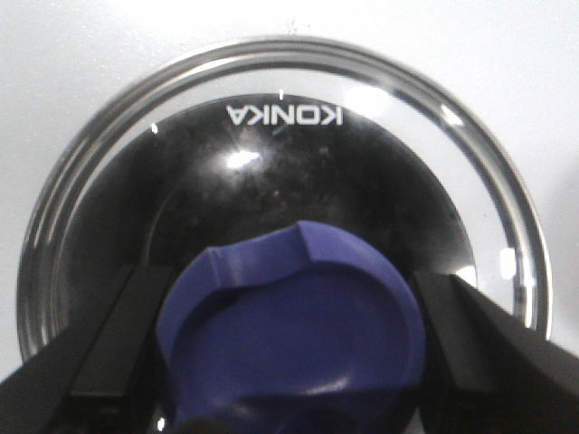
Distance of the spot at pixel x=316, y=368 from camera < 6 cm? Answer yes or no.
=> No
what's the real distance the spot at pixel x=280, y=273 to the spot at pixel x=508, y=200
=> 19.7 cm
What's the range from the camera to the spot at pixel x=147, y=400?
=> 8.3 cm
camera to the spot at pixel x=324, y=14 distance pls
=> 26.1 cm
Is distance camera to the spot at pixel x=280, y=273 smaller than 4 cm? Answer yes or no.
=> No
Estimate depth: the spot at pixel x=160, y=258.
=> 17.5 cm
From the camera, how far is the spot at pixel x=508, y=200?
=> 23.8 cm
